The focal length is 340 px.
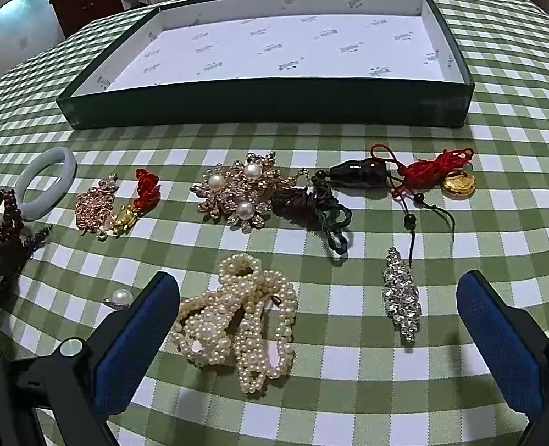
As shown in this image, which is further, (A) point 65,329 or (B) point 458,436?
(A) point 65,329

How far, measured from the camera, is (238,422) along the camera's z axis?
0.12m

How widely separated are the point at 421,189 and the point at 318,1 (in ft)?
0.89

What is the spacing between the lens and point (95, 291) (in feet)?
0.55

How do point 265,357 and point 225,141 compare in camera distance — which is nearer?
point 265,357

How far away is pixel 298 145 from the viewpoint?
0.21m

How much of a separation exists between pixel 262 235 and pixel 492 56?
269 mm

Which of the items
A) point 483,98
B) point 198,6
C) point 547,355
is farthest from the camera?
point 198,6

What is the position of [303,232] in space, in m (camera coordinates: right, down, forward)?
(0.014, 0.005, 0.169)

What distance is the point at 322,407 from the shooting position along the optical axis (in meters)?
0.12

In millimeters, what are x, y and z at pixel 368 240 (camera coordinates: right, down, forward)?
(45, 9, 160)

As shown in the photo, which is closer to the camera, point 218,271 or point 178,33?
point 218,271

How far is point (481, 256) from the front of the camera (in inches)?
5.57

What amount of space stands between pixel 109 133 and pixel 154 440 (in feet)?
0.76

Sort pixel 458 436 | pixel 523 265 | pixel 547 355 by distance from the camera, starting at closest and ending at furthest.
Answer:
pixel 547 355, pixel 458 436, pixel 523 265

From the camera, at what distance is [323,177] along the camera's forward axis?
179 millimetres

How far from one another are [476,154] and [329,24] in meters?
0.22

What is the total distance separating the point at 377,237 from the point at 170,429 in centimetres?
13.2

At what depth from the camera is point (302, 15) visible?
0.33 metres

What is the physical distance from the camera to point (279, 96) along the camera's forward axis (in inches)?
7.94

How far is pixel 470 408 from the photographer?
4.10 inches

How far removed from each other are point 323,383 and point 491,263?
96 mm

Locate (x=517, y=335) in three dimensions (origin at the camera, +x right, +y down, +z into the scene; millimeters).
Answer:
(61, 32, 67)
